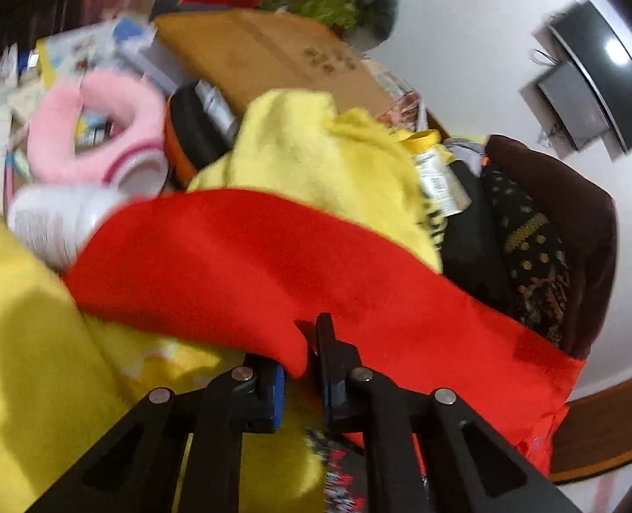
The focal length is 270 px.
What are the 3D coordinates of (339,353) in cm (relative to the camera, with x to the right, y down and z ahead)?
(0.9, 3.4, 9.1)

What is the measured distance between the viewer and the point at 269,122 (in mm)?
199

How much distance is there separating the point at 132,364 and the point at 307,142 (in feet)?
0.588

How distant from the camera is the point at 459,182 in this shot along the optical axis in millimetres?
283

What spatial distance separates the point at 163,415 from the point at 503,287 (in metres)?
0.249

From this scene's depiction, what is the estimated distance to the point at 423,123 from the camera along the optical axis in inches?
29.32

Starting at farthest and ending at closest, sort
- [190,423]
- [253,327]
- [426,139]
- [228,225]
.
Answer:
[426,139], [228,225], [253,327], [190,423]

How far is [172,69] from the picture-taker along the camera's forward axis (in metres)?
0.229

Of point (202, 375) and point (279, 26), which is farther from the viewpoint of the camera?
point (279, 26)

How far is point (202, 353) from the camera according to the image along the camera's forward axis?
103 millimetres

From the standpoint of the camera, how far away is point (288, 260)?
0.425ft

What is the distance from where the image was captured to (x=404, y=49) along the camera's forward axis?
1.086 meters

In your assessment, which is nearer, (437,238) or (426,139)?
(437,238)

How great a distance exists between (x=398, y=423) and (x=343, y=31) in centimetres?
113.8

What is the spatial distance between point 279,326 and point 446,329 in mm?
114

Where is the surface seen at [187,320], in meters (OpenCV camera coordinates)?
(-0.049, 0.025, 0.093)

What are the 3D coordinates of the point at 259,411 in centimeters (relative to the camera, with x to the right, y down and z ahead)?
(-1.6, 4.4, 6.6)

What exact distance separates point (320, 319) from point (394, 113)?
789 millimetres

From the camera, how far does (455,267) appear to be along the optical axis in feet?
0.708

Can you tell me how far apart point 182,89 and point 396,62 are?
4.656 feet

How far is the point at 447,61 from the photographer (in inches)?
39.49

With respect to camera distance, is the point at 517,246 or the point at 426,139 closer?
the point at 517,246

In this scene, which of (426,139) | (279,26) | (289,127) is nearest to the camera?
(289,127)
